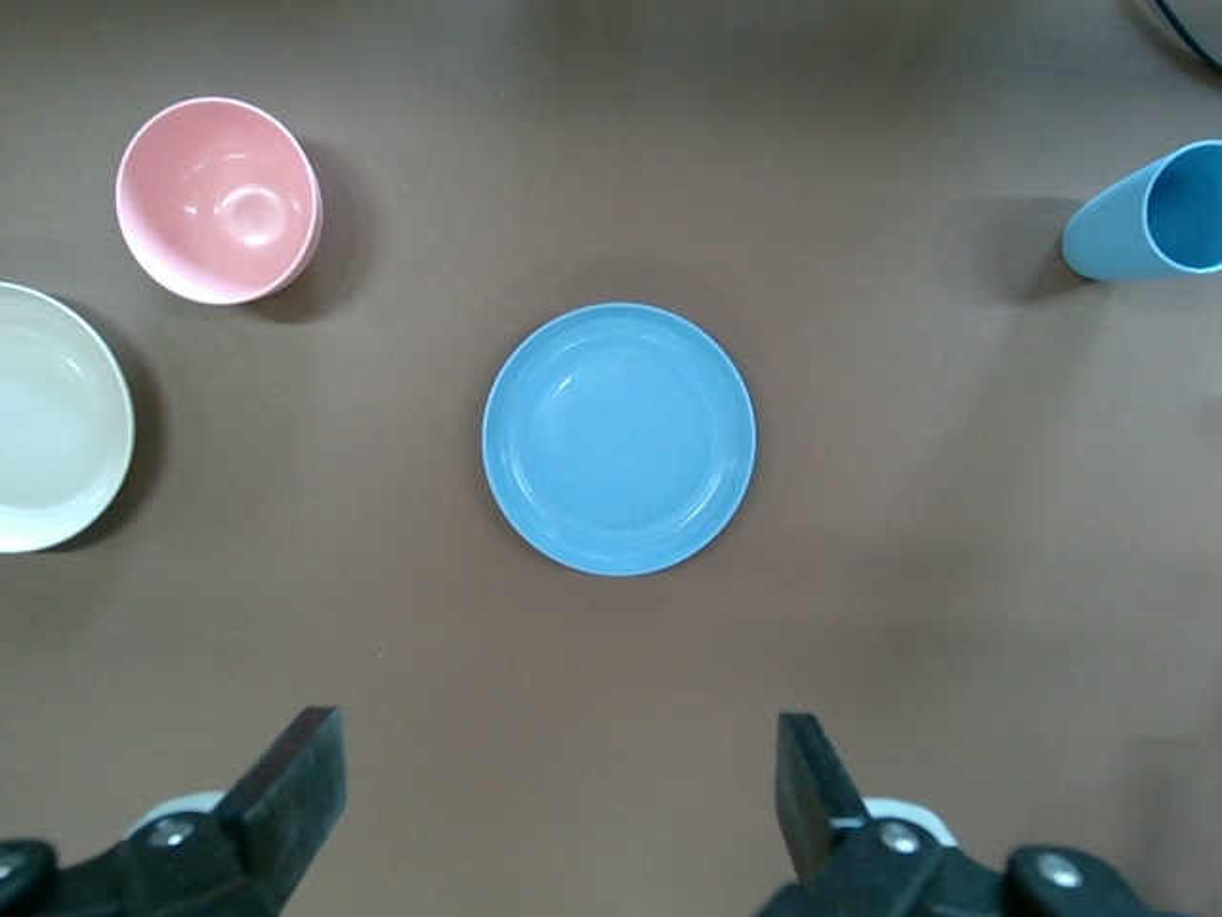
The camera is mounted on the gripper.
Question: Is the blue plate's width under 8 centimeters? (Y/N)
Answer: N.

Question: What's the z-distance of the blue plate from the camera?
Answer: 55.7 centimeters.

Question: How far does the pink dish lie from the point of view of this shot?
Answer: 52.9 centimeters.

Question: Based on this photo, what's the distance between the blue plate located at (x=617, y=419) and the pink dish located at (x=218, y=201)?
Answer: 32.9 centimeters.

